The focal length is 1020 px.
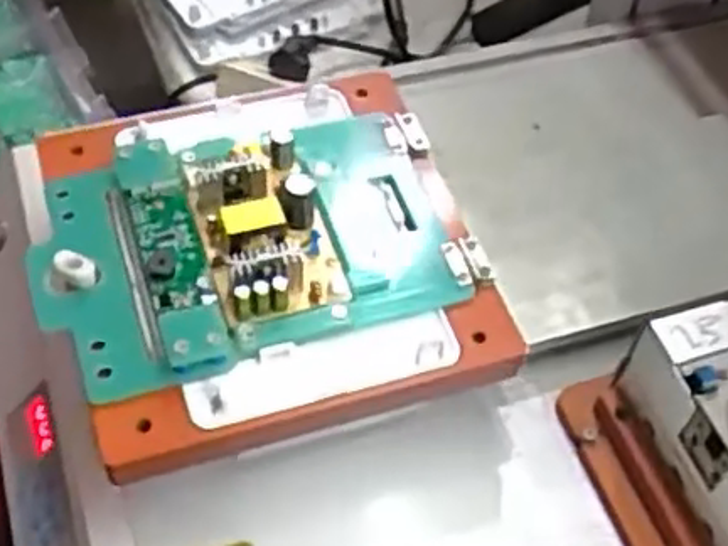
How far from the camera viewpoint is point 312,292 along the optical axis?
47.3 centimetres

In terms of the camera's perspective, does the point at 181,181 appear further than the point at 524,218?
No

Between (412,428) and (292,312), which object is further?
(412,428)

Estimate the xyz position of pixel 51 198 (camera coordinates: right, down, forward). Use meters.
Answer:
(-0.154, -0.037, 0.498)

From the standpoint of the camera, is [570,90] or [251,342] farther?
[570,90]

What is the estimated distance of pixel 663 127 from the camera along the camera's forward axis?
0.607 m

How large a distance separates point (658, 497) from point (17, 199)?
0.393 metres

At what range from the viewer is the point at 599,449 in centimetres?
50.5

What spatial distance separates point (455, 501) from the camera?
0.495 meters

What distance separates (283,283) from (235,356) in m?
0.039

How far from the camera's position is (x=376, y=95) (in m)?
0.565

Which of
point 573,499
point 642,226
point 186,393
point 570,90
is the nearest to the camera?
point 186,393

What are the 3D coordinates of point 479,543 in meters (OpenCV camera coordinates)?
(0.055, 0.128, 0.483)

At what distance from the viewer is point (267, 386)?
0.458 m

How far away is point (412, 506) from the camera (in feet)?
1.622

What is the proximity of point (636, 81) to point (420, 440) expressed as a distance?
276 millimetres

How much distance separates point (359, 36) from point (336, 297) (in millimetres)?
458

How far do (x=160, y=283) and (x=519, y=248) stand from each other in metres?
0.203

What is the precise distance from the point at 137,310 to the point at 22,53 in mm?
560

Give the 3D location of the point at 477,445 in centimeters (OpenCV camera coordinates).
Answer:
(5.7, 8.6, 51.2)

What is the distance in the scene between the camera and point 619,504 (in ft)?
1.602

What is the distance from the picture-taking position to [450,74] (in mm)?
662

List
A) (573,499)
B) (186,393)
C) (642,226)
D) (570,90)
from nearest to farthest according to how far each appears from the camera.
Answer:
(186,393) < (573,499) < (642,226) < (570,90)
